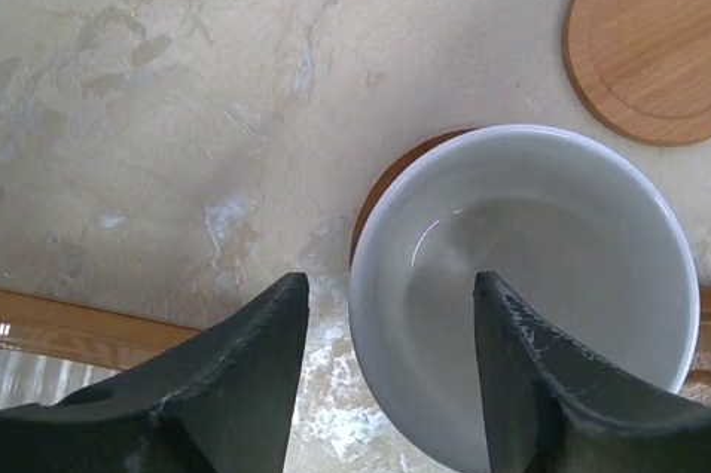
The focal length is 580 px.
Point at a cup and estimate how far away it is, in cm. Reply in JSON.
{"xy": [625, 295], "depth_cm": 15.7}
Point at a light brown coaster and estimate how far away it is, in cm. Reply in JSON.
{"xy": [664, 49], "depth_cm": 24.9}
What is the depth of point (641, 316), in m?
0.150
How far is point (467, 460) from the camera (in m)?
0.132
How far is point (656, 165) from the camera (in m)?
0.251
